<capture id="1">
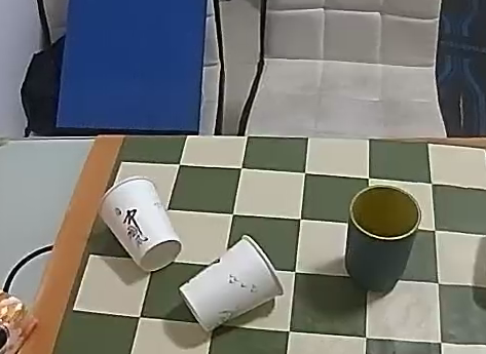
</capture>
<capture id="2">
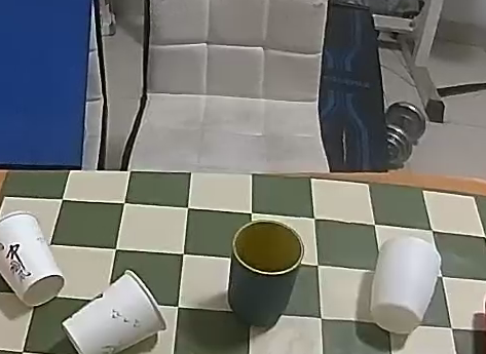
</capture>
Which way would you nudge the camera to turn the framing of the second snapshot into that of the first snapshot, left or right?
Left.

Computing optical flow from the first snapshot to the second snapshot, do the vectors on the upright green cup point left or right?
Left.

